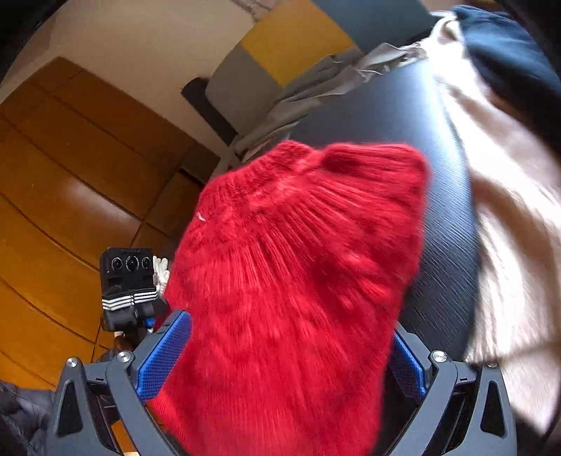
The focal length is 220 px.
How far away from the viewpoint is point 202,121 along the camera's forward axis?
4.181 ft

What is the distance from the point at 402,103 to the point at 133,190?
1.354 metres

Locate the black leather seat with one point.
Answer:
[445,217]

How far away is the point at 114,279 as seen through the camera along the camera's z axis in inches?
7.76

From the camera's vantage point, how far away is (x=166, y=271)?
21.56 inches

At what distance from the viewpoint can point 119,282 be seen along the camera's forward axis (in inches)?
8.06

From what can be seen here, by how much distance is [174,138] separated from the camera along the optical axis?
1.287 metres

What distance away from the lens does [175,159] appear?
49.91 inches

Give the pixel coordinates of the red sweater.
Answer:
(298, 281)

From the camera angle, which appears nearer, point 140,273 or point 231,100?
point 140,273

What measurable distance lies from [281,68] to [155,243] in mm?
1132

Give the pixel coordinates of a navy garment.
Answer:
[508, 59]

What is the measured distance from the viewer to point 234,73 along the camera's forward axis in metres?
0.791

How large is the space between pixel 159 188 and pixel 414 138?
136.7cm

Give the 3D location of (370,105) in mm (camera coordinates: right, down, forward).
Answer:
(124, -190, 233)

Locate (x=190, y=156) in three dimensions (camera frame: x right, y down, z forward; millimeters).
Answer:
(-642, -626, 1351)

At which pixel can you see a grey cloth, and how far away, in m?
(316, 88), 0.618 m

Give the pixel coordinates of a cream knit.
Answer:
(508, 196)

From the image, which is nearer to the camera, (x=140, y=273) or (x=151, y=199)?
(x=140, y=273)

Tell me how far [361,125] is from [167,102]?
1532mm

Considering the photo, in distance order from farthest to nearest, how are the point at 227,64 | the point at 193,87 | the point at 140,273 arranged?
the point at 193,87
the point at 227,64
the point at 140,273

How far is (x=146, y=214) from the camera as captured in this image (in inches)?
42.96
